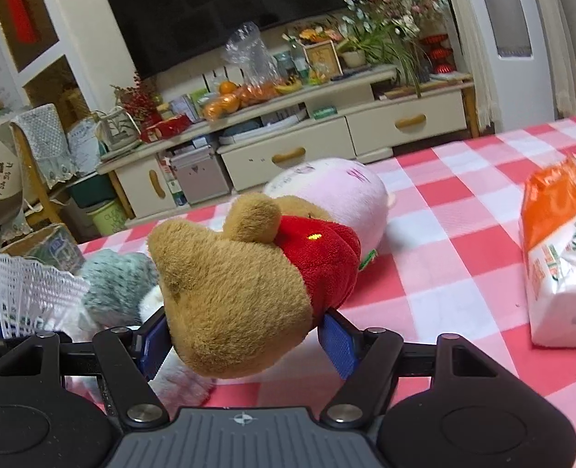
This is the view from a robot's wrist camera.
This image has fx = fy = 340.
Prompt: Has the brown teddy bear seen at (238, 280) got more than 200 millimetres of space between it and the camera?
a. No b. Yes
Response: a.

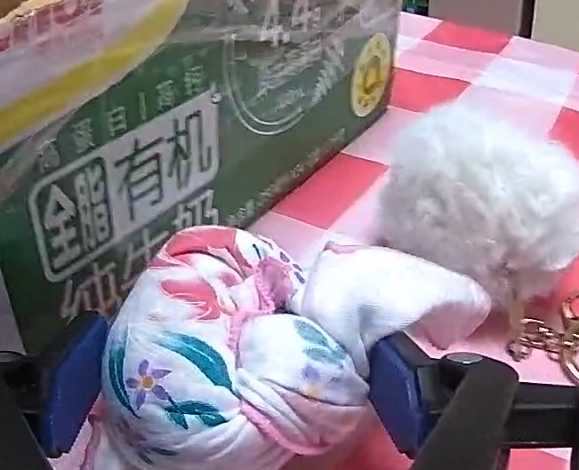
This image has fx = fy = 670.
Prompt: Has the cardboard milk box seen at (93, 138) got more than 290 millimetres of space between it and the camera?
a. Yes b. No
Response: b.

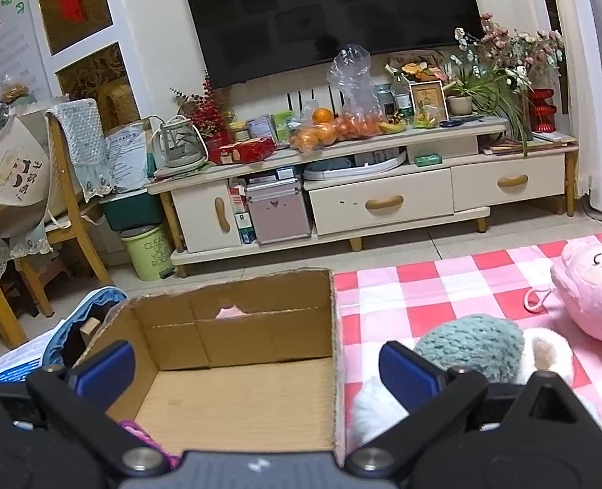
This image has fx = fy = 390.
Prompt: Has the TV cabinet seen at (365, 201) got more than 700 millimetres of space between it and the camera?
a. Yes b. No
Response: a.

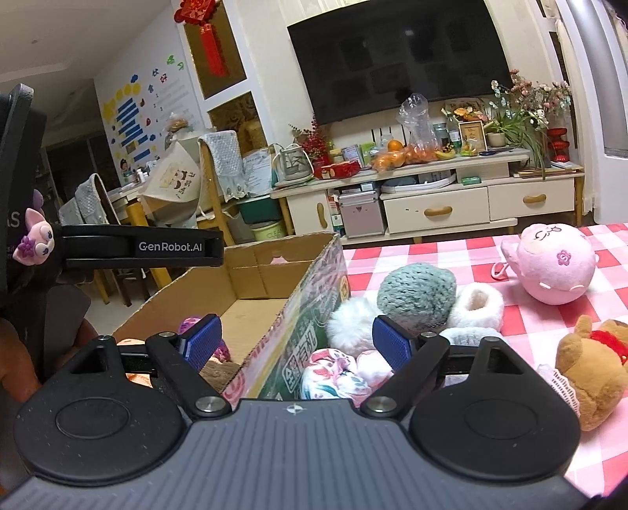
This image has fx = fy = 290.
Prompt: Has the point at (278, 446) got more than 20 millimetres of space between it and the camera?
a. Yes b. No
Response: a.

